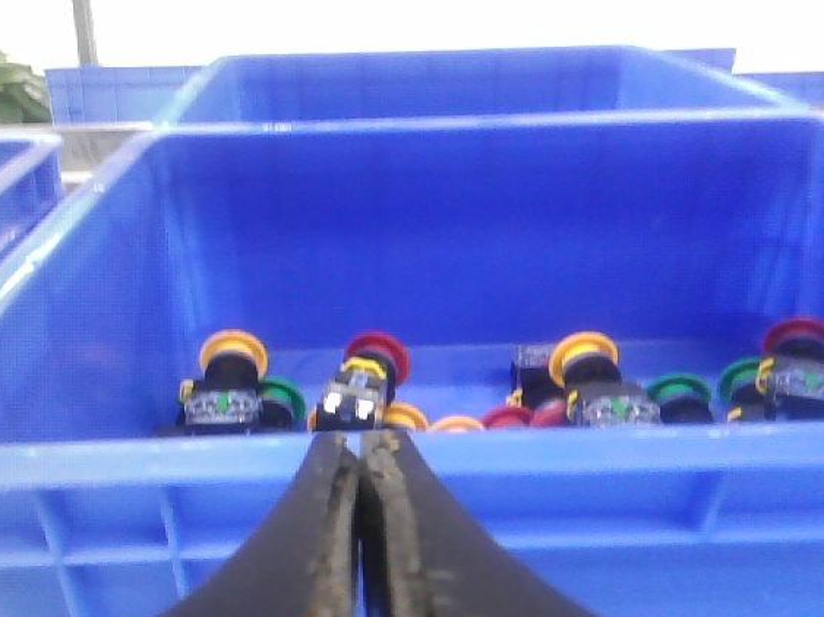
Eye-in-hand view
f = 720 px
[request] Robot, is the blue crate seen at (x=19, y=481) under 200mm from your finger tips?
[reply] yes
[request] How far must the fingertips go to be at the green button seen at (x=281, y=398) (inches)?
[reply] around 11.1in
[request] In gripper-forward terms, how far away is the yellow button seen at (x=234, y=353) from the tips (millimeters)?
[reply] around 274mm
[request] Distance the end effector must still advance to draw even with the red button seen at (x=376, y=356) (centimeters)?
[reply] around 25.3cm
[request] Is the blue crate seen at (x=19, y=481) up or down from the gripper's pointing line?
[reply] down
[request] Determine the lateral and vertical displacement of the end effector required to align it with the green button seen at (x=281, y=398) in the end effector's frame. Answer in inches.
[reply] 1.5in left / 4.2in down
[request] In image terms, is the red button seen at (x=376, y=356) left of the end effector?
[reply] no
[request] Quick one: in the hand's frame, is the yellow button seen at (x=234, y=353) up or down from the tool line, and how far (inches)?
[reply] 3.4in down
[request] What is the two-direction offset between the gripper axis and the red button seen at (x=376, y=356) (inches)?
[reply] 0.6in right / 3.1in down
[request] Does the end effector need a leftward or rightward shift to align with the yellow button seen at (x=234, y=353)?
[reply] left
